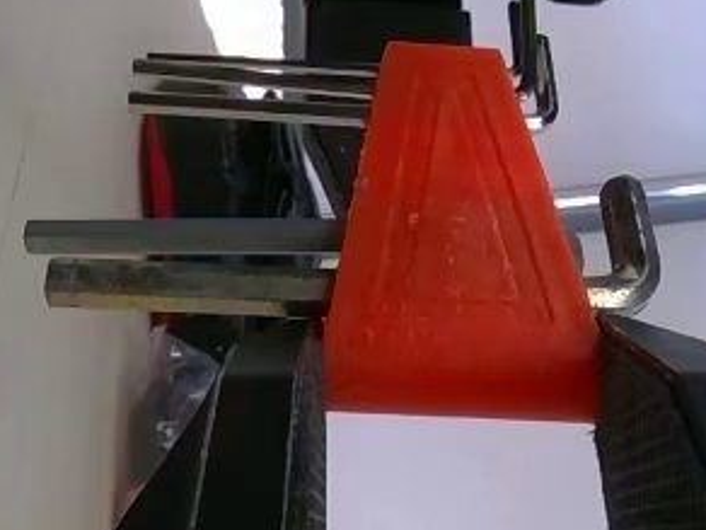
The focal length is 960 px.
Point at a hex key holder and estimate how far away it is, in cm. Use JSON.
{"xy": [463, 238], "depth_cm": 10.2}
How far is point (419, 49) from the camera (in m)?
0.123
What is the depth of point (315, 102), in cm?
13.6
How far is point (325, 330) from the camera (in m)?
0.097
